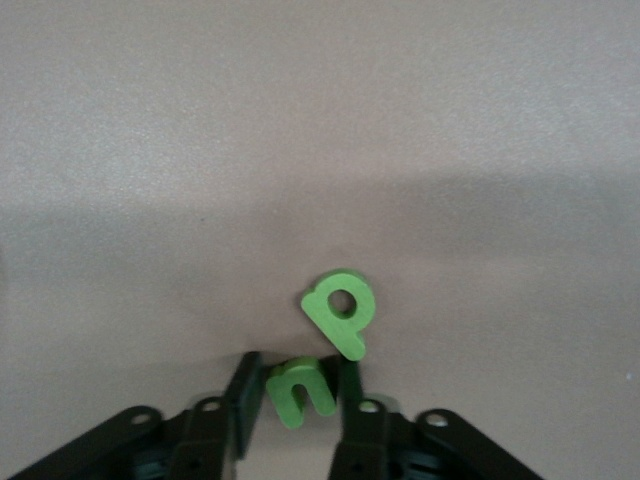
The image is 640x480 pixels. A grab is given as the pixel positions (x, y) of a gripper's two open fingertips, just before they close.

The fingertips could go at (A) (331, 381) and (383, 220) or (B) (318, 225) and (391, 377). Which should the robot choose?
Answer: B

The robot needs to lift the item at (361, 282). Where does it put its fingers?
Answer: [[282, 286], [392, 330]]

